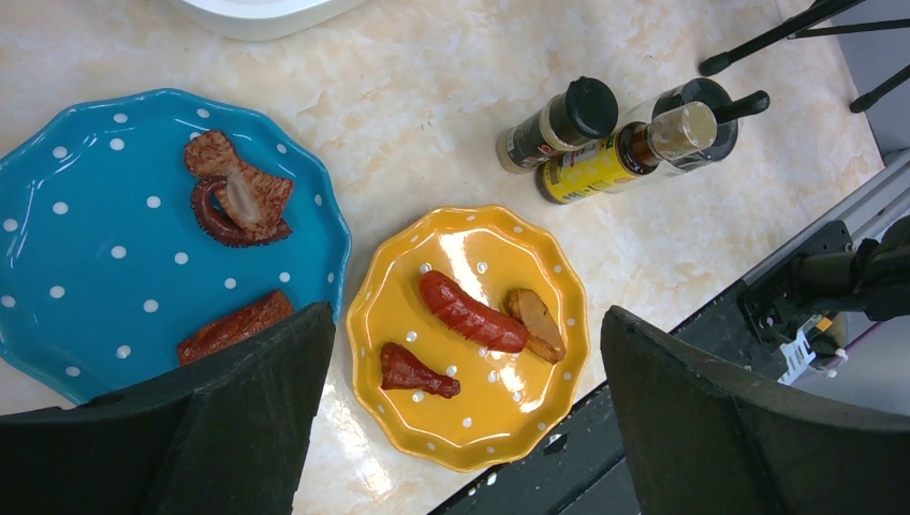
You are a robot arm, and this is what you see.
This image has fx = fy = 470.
Operator: If the gold pourer cap seen at (x=684, y=128) were slid sideways to the nearer side edge of the photo, which edge would it reach, left or right?
[1] right
[2] left
Robot: [1] right
Operator: Would moving the gripper right in the camera's view bring it closer to the gold pourer cap seen at (x=684, y=128)?
[1] yes
[2] no
Robot: [1] yes
